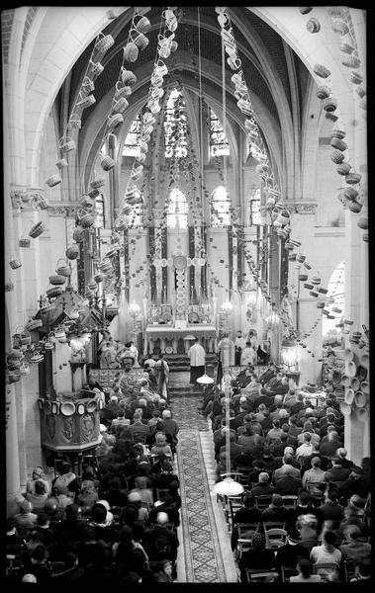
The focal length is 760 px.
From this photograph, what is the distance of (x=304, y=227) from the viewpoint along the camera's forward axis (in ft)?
78.4

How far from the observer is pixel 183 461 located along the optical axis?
17016 millimetres

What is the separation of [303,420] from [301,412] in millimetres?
771

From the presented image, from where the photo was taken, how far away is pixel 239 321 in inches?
1266

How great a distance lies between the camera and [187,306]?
32.2 m

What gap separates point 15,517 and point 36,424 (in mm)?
4212

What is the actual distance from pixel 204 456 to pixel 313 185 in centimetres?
1018

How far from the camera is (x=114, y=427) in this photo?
15797 mm

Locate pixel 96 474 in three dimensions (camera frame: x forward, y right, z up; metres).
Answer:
(13.62, -1.64, -3.22)

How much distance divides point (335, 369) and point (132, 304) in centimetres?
1667

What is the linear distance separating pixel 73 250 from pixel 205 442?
890 cm

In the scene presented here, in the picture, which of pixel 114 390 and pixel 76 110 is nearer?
pixel 76 110

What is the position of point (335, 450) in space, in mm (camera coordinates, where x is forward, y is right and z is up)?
(13781, 2705, -2805)

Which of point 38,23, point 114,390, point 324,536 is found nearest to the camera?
point 324,536

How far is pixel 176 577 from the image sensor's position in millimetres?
10828

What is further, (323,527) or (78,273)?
(78,273)

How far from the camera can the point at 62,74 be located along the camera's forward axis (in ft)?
47.6

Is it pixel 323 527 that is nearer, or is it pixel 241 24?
pixel 323 527

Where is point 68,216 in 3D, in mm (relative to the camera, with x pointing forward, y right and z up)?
(24250, -3808, 2555)

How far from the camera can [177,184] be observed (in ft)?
107

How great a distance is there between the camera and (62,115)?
21.6m

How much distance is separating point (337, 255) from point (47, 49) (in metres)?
16.7

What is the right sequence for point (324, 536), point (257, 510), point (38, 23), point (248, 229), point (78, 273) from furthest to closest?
point (248, 229) > point (78, 273) > point (38, 23) > point (257, 510) > point (324, 536)
